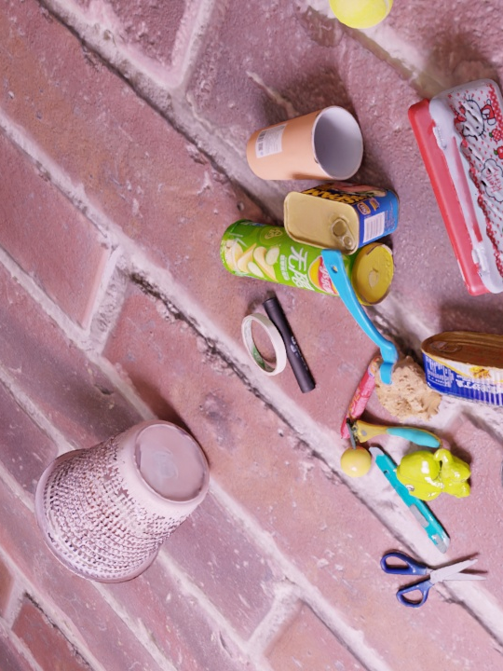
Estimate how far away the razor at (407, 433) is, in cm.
105.0
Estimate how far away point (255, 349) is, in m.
1.123
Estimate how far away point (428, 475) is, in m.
1.018
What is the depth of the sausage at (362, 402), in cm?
106.9
